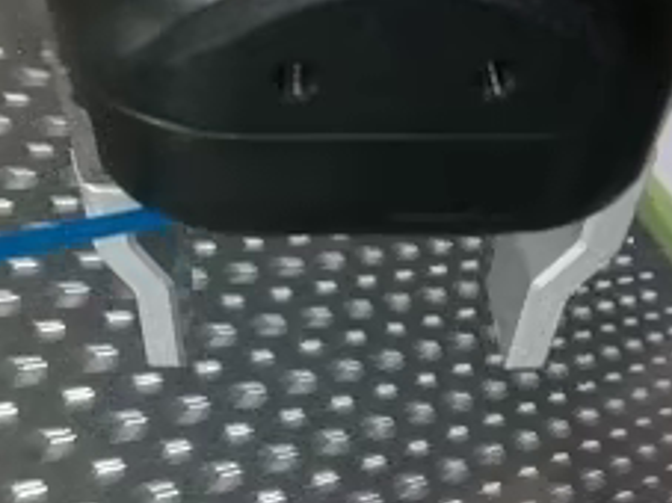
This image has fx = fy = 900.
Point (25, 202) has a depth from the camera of twenty-four centimetres.
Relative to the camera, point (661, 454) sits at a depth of thirty-four centimetres.
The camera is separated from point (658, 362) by thirty-nine centimetres.
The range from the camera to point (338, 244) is thirty-one centimetres.
